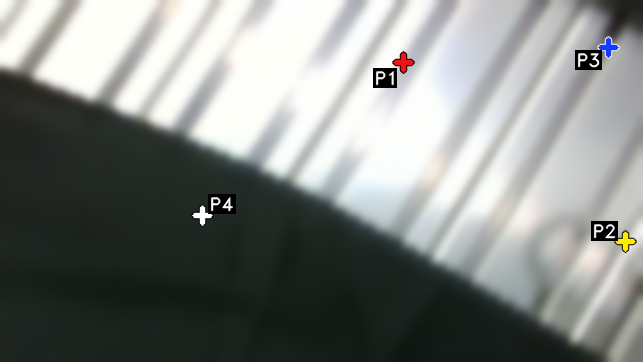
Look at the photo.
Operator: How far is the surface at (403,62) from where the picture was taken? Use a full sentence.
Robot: The z-distance from the camera to the surface at (403,62) is 43.2 centimetres.
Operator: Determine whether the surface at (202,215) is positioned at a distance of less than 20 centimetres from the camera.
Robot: no
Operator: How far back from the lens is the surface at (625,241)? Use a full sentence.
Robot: In this image, the depth of the surface at (625,241) is roughly 43.0 centimetres.
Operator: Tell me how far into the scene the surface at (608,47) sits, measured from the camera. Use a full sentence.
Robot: Measured from the camera, the surface at (608,47) is 44.4 centimetres away.
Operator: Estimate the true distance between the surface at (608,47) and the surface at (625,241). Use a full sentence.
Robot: Measured point to point, the surface at (608,47) and the surface at (625,241) are 10.0 centimetres apart.
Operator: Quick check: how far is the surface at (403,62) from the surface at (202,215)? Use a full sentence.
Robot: The distance of the surface at (403,62) from the surface at (202,215) is about 12.8 centimetres.
